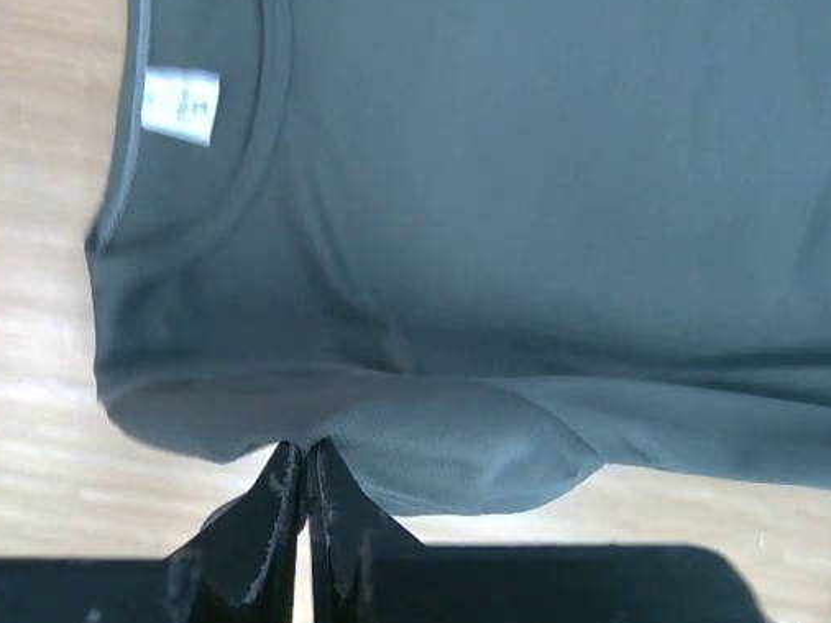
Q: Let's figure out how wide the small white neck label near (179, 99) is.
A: 1.2 in
